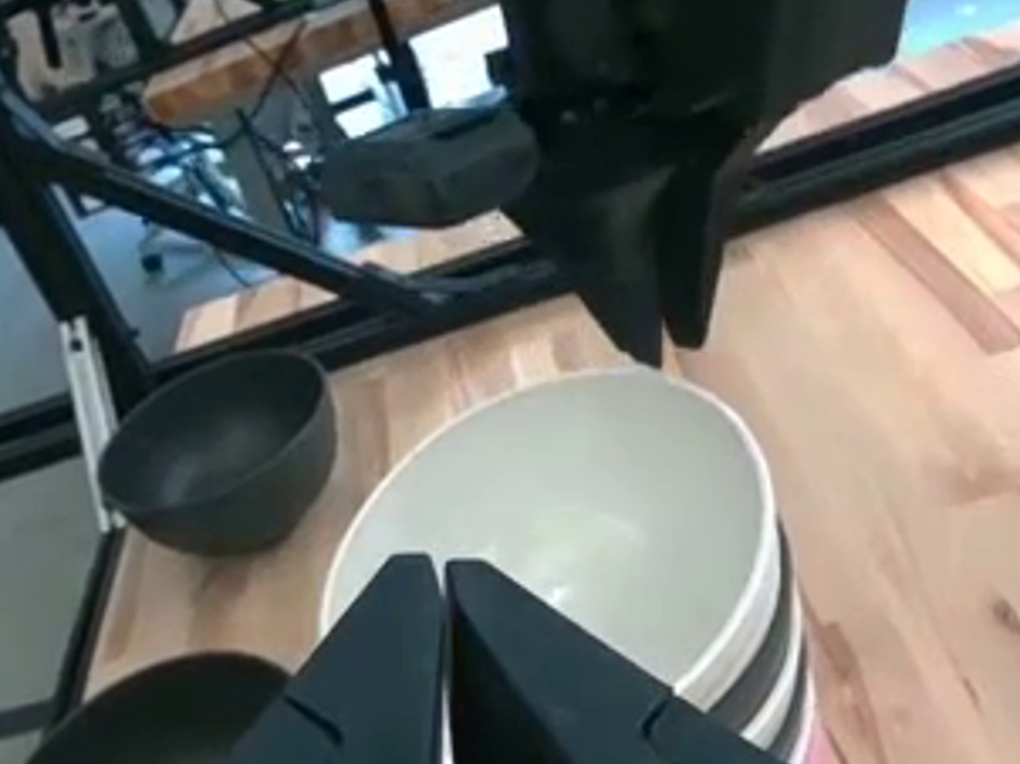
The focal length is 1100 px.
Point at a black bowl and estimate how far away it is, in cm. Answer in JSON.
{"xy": [241, 505], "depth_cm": 61.1}
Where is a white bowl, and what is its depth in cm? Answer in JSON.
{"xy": [592, 485], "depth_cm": 39.5}
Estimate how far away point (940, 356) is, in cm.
58.3
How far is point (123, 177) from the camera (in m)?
0.74
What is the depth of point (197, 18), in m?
1.94
